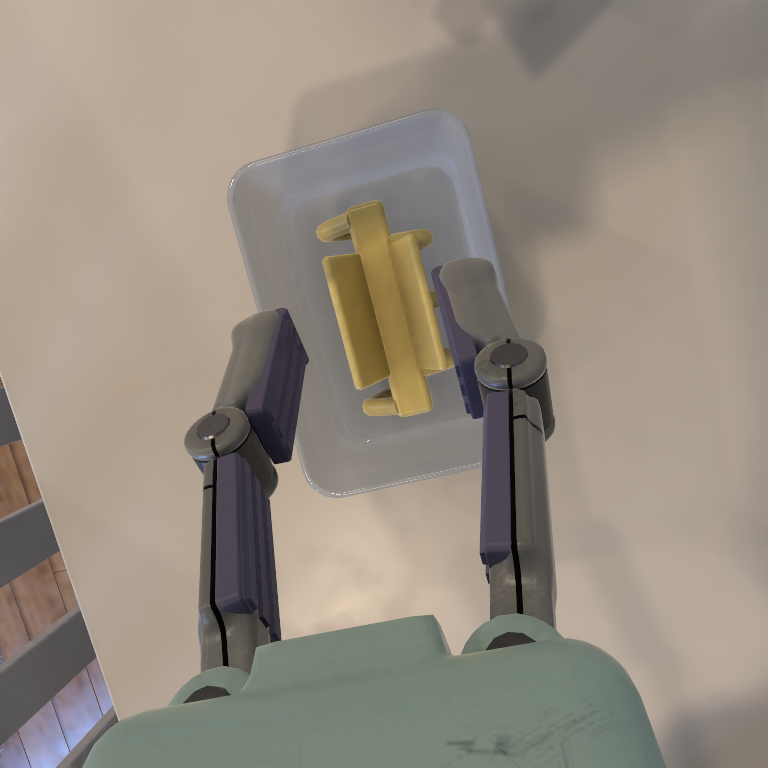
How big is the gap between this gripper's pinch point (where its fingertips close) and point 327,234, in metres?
0.080

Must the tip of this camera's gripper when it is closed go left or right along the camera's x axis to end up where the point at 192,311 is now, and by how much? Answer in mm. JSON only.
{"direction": "left", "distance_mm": 69}

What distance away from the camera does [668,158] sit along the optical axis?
20.6 cm

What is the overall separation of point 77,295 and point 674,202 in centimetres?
21.9

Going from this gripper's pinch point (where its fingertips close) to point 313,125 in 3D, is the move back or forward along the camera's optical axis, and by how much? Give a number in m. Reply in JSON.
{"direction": "forward", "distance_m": 0.086}

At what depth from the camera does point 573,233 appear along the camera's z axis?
21.3 cm

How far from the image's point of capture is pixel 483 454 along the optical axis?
0.090 meters

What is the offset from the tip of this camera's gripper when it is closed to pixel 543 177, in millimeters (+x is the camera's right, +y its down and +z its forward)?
(58, -64, 81)

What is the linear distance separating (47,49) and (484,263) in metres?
0.194

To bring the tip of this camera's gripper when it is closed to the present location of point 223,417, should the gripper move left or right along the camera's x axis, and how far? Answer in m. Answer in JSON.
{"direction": "left", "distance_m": 0.025}

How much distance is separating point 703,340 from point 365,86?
0.481 feet

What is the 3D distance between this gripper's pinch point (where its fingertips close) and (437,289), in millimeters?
20

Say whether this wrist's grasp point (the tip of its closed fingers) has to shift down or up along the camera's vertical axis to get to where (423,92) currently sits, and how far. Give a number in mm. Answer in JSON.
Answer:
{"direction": "up", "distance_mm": 93}

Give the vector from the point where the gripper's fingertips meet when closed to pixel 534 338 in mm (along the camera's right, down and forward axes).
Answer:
(57, -10, 90)

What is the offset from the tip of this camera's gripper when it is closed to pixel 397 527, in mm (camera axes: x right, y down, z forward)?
(9, 62, 107)

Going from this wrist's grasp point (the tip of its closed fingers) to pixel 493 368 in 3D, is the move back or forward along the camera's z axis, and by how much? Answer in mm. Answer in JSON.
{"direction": "back", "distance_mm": 29}

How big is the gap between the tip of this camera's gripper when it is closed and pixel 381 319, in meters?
0.064

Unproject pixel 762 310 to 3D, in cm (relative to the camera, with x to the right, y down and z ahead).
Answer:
(13.0, -2.5, 21.0)

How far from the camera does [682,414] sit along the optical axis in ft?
0.717

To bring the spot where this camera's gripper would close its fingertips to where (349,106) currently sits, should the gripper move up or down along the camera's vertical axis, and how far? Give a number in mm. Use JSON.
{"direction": "up", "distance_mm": 90}
